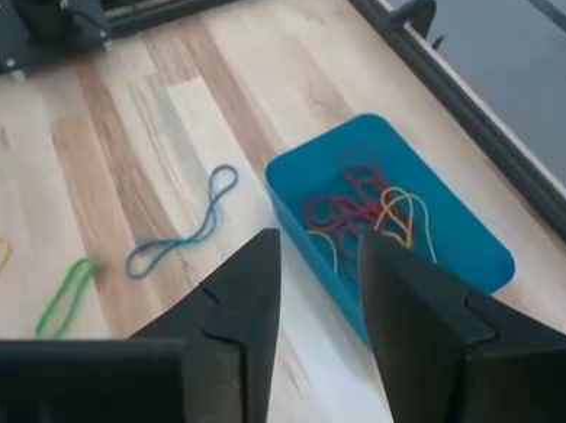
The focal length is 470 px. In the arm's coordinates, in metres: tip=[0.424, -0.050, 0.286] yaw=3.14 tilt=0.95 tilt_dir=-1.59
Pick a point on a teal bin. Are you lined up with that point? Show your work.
Teal bin: at (305, 171)
Spot straight below the gripper: (280, 408)
Error right in the picture ≈ 0.023 m
Error up in the picture ≈ 0.195 m
Picture right, in the arm's axes = (cos(yaw), sin(yaw)) = (cos(3.14), sin(3.14)) = (-1.000, 0.002)
Picture up, in the arm's axes = (-sin(yaw), cos(yaw)) = (-0.002, -1.000)
Move = error right × picture right + error up × picture up = 0.023 × (-1.000, 0.002) + 0.195 × (-0.002, -1.000) = (-0.023, -0.195) m
Target = tip + move = (0.424, -0.050) + (-0.023, -0.195) = (0.401, -0.245) m
Length of the move = √((-0.023)² + (-0.195)²) = 0.196 m
Lined up (within 0.02 m)? 0.196 ≥ 0.02, so no
